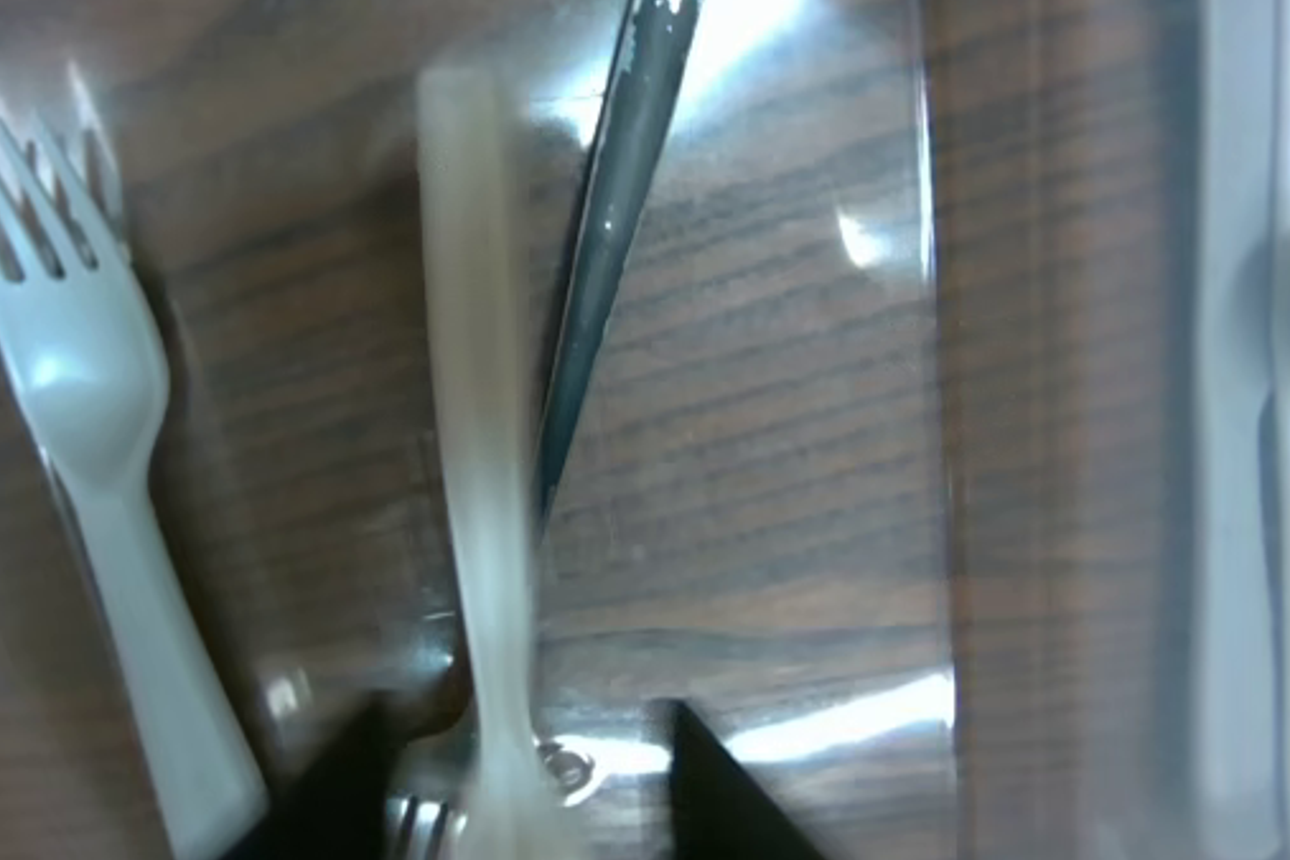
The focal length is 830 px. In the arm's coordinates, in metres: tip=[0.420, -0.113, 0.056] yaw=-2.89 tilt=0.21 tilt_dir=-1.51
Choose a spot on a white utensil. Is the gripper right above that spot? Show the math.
White utensil: at (515, 851)
Where the gripper would land: (513, 535)
Gap right in the image: about 0.001 m
Gap up in the image: about -0.067 m
Image right, in the arm's axes = (cos(yaw), sin(yaw)) = (cos(-2.89), sin(-2.89)) = (-0.969, -0.249)
Image up, in the arm's axes = (-sin(yaw), cos(yaw)) = (0.249, -0.969)
Move = gap right * image right + gap up * image up = 0.001 * (-0.969, -0.249) + (-0.067) * (0.249, -0.969) = (-0.018, 0.065) m
Target = tip + move = (0.420, -0.113) + (-0.018, 0.065) = (0.402, -0.048) m
Length of the move = sqrt((-0.018)^2 + 0.065^2) = 0.067 m
Lined up (within 0.02 m)? 0.067 >= 0.02, so no
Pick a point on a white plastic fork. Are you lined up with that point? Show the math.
White plastic fork: at (67, 314)
Where the gripper would land: (513, 535)
Gap right in the image: about -0.077 m
Gap up in the image: about 0.041 m
Image right, in the arm's axes = (cos(yaw), sin(yaw)) = (cos(-2.89), sin(-2.89)) = (-0.969, -0.249)
Image up, in the arm's axes = (-sin(yaw), cos(yaw)) = (0.249, -0.969)
Move = gap right * image right + gap up * image up = -0.077 * (-0.969, -0.249) + 0.041 * (0.249, -0.969) = (0.085, -0.021) m
Target = tip + move = (0.420, -0.113) + (0.085, -0.021) = (0.505, -0.134) m
Length of the move = sqrt(0.085^2 + (-0.021)^2) = 0.088 m
Lined up (within 0.02 m)? 0.088 >= 0.02, so no
